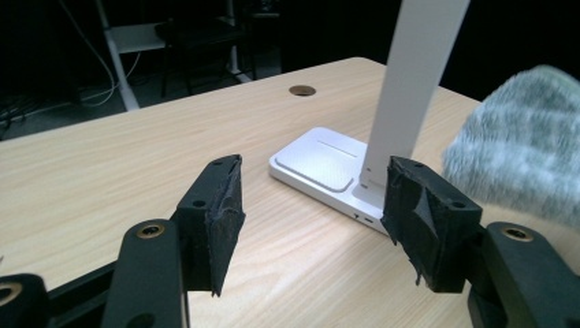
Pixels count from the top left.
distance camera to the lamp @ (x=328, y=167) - 0.335 m
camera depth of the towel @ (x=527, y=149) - 0.203 m
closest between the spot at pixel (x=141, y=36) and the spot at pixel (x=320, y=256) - the spot at pixel (x=320, y=256)
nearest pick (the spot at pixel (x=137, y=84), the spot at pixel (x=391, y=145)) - the spot at pixel (x=391, y=145)
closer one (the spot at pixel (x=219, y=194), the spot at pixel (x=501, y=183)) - the spot at pixel (x=219, y=194)
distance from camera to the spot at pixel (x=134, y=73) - 1.935 m
